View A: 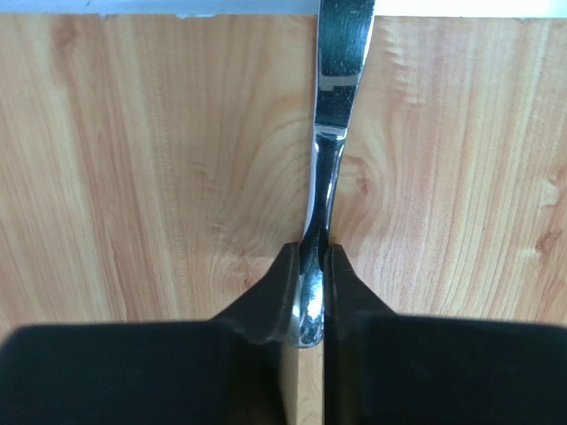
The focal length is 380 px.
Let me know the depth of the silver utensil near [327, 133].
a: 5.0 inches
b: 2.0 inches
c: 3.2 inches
a
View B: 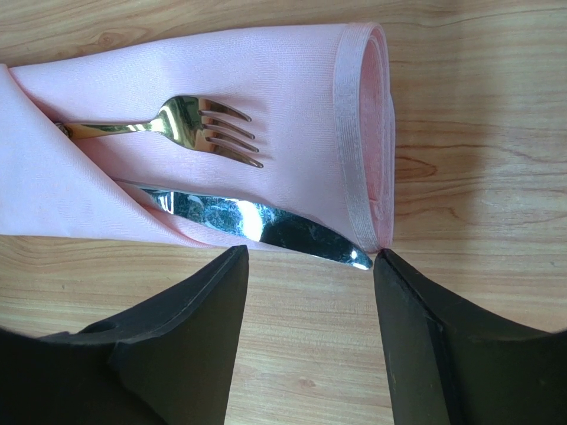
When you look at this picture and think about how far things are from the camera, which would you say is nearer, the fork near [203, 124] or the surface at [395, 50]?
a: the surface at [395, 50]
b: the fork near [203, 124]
a
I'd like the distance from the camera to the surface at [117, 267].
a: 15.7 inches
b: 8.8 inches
b
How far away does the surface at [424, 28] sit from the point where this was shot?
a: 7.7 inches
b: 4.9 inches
b
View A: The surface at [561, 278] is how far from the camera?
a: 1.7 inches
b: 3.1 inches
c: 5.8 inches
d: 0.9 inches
c
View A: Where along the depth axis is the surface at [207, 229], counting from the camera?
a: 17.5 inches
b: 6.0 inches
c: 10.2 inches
b
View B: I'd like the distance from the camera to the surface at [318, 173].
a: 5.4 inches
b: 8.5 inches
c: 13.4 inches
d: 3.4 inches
a
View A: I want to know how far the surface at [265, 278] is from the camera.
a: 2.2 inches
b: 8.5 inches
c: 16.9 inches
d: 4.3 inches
d
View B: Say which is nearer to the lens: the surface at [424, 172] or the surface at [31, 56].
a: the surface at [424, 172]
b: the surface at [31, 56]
a
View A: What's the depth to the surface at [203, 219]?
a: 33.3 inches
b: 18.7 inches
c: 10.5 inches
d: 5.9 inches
d
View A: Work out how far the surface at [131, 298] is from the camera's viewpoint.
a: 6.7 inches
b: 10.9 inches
a
